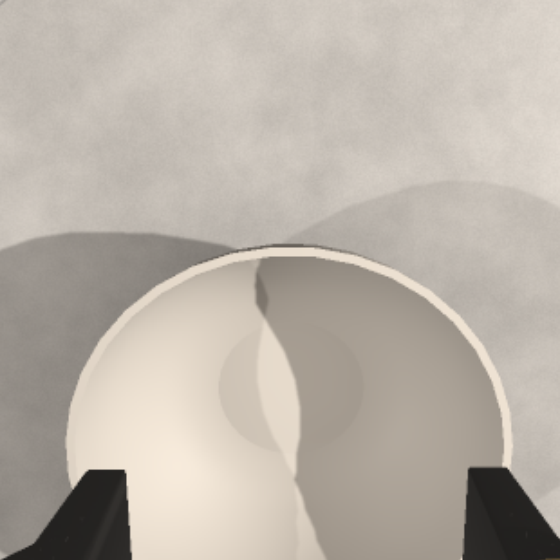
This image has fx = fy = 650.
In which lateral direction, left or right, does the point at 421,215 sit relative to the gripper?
right
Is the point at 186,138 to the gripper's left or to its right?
left
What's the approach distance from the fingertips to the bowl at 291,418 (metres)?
0.160 m
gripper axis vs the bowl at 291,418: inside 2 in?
no
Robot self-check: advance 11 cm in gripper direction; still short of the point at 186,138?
yes
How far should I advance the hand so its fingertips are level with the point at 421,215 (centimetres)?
16.1 cm
